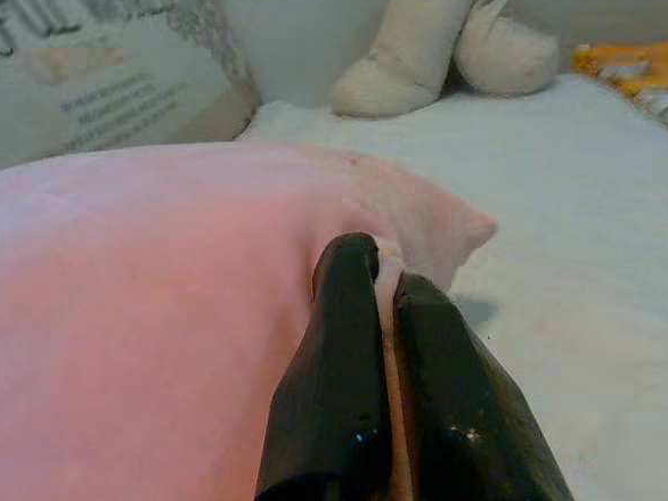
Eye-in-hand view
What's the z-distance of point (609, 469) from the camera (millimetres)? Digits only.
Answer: 278
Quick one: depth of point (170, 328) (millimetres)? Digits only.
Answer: 104
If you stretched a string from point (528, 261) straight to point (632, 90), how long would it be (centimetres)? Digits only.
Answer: 55.6
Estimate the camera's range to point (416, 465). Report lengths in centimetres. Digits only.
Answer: 6.3
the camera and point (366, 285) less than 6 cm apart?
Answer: No
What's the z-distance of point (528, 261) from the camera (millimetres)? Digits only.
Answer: 475
